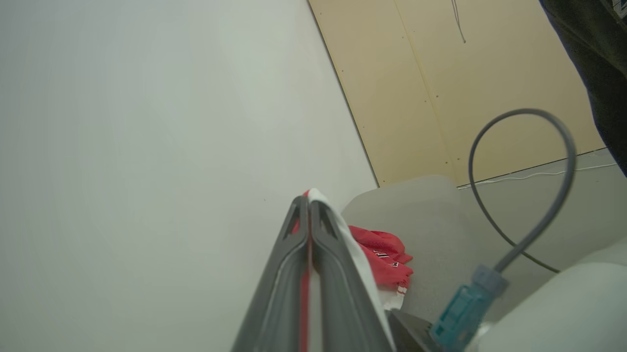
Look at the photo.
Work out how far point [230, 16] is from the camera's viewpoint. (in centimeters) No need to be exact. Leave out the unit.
87
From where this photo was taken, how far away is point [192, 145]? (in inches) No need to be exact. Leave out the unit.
25
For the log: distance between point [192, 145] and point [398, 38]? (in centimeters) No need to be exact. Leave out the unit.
127
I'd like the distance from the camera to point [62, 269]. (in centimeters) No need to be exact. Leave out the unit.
37
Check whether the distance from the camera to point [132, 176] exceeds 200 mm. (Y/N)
Y
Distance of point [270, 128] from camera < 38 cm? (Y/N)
N
